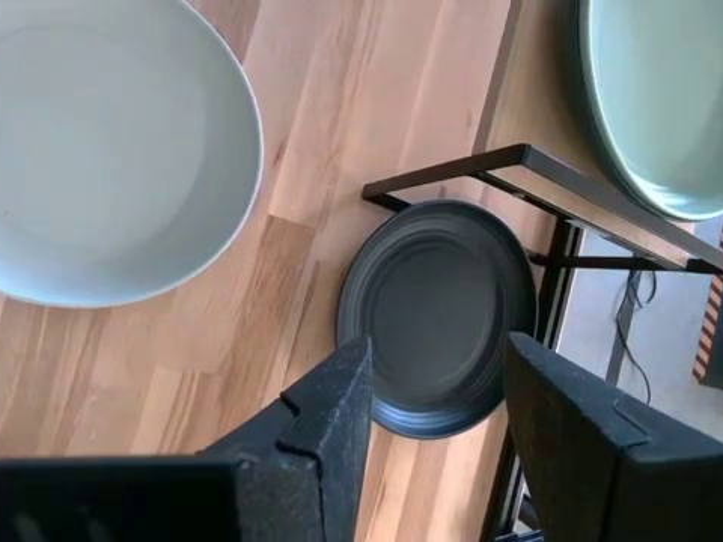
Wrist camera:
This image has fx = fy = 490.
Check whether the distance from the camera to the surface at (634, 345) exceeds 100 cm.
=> Yes.
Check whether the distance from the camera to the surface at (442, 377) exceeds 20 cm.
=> Yes.
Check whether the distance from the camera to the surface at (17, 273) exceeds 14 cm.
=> Yes.
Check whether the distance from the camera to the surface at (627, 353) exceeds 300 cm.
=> No.
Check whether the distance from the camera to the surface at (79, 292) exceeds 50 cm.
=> No.
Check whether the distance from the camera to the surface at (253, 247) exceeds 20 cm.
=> Yes.
